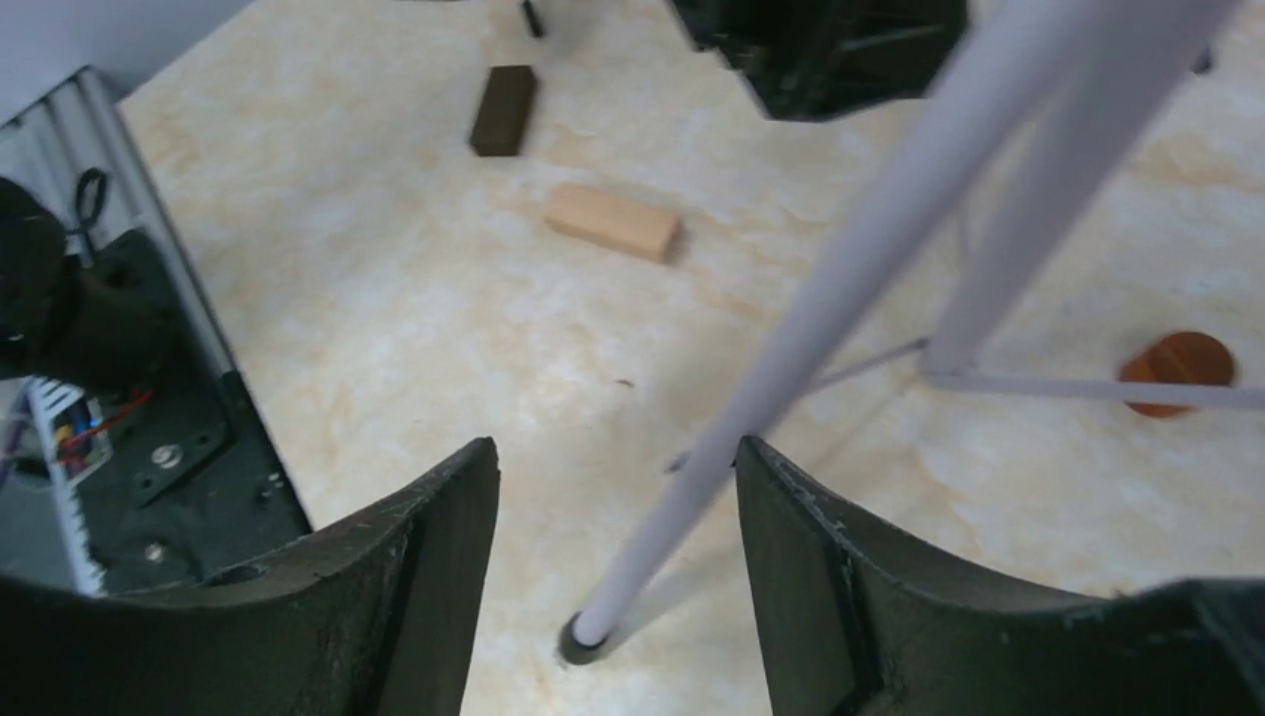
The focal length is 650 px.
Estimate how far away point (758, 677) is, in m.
0.272
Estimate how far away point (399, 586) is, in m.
0.083
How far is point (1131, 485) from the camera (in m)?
0.264
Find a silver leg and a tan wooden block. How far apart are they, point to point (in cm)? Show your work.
Silver leg: at (1003, 73), depth ≈ 10.1 cm
Tan wooden block: at (591, 215), depth ≈ 35.7 cm
Difference across the image ≈ 8.9 cm
Depth difference = 35.7 − 10.1 = 25.6 cm
Total distance = √(difference across the image² + depth difference²) = √(8.9² + 25.6²) = 27.1 cm
